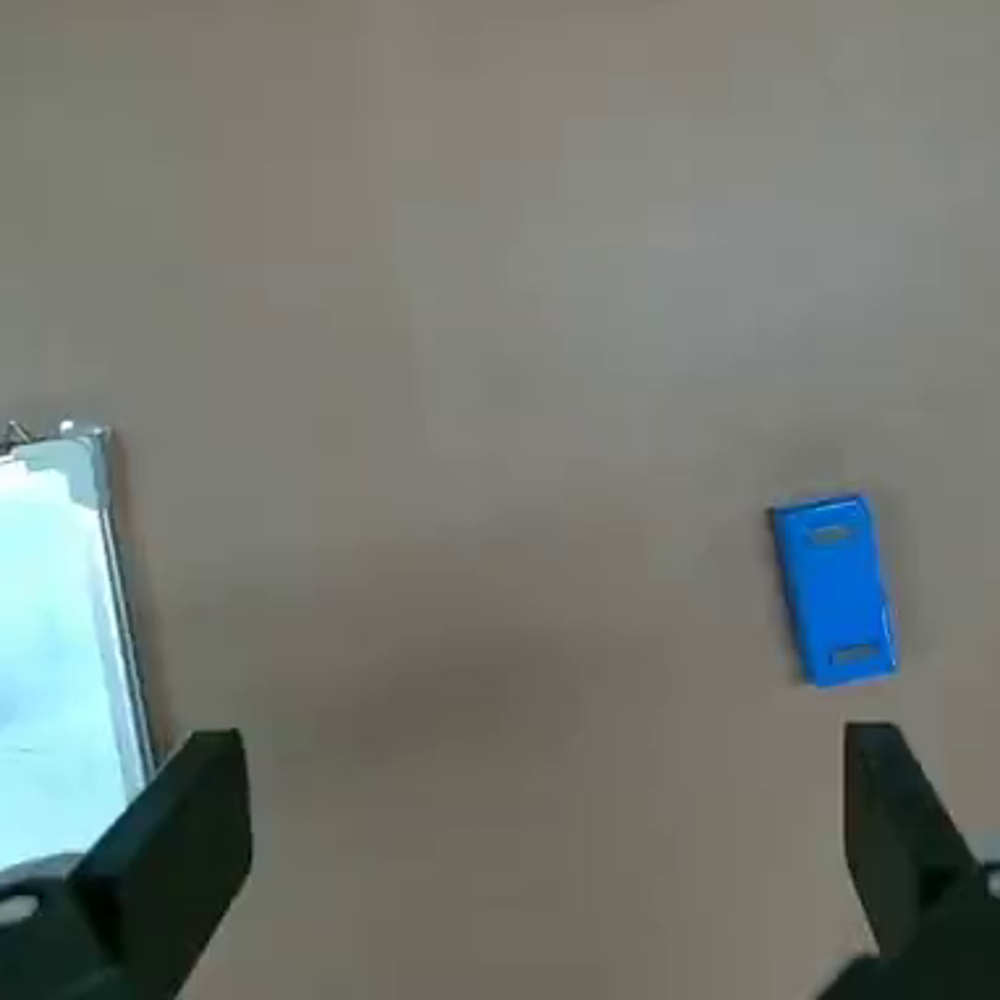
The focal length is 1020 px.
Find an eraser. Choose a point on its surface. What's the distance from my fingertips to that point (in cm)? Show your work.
Where the fingertips would meet: pixel (555, 731), depth ≈ 15.6 cm
Eraser: pixel (831, 585), depth ≈ 60.0 cm
Ahead = object depth − fingertip depth = 60.0 − 15.6 = 44.4 cm
Right of the fingertips ≈ 13.9 cm
Down from the fingertips ≈ 6.9 cm
Straight-line distance = √(ahead² + right² + down²) = √(44.4² + 13.9² + 6.9²) = 47.0 cm
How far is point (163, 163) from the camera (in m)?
0.63
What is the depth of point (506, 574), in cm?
63.0
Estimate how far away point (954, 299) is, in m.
0.63
